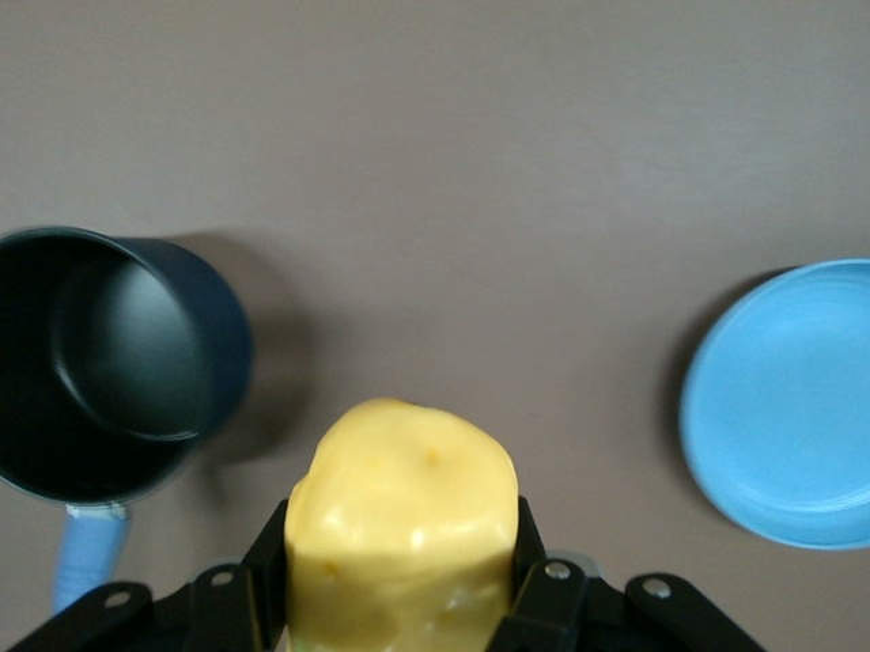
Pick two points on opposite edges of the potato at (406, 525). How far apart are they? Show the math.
Real size ≈ 5.7 cm
Endpoints: (284, 525), (517, 525)
Size in the image = 517 - 284 = 233 px
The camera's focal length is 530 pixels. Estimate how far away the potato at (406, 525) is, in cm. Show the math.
Distance = focal length × real size / size in the image = 530 × 5.7 / 233 = 13.0 cm
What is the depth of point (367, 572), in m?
0.12
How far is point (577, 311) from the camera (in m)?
0.36
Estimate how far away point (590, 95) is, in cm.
34.2
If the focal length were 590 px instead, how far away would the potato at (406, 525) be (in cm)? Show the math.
Distance = focal length × real size / size in the image = 590 × 5.7 / 233 = 14.4 cm
